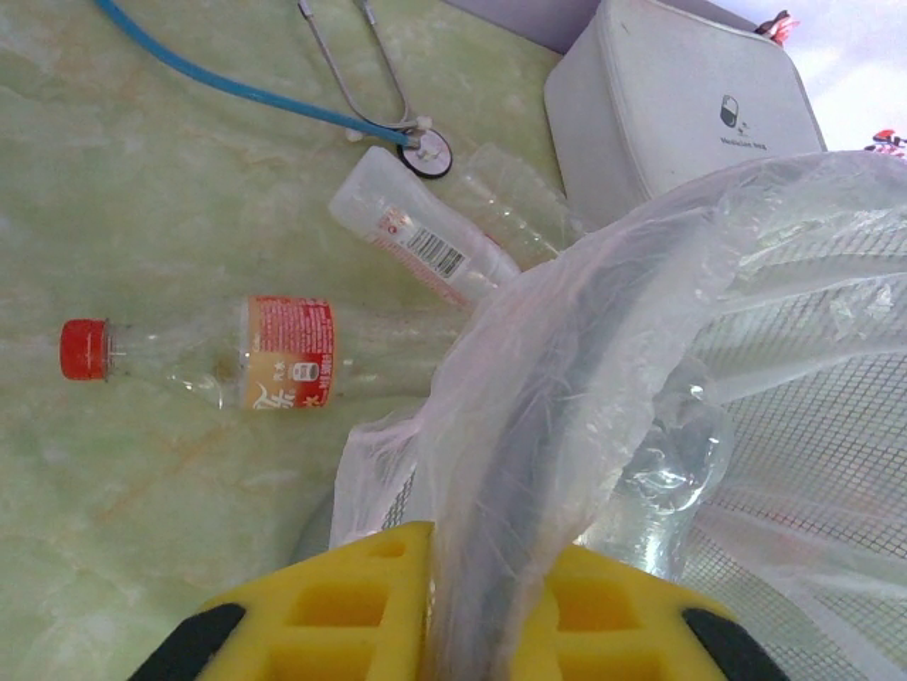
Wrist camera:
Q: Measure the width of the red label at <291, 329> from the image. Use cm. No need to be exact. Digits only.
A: 4
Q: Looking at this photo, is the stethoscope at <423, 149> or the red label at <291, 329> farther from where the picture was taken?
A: stethoscope
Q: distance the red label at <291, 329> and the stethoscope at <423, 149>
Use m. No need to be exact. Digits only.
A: 0.20
